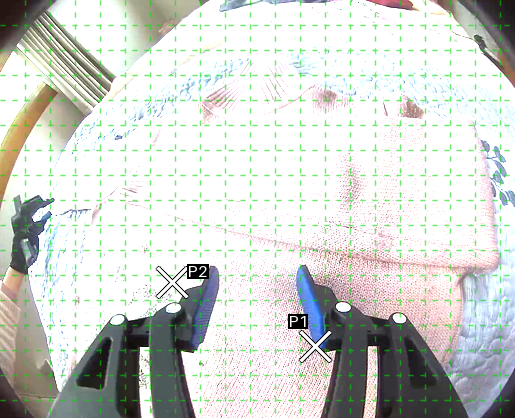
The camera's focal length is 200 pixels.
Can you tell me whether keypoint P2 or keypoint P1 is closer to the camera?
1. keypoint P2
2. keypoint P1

2

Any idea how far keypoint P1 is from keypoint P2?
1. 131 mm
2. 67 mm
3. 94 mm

1

